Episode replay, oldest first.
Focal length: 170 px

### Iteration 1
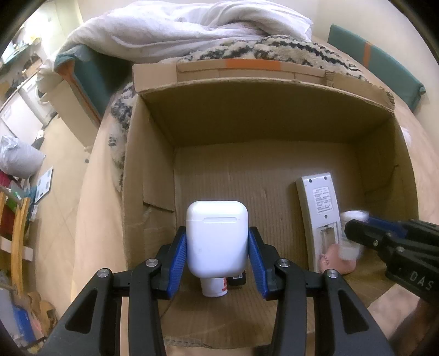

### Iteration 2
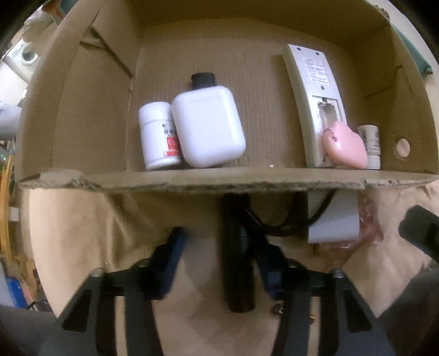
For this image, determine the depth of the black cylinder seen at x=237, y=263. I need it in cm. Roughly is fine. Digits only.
10
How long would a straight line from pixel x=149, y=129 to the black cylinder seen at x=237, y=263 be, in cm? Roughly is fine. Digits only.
11
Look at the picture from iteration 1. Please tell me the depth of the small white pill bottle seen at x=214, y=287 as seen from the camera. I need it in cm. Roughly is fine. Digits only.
15
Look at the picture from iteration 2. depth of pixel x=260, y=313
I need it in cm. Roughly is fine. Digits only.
10
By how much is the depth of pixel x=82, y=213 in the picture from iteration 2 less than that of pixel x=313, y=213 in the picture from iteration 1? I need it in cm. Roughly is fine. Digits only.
5
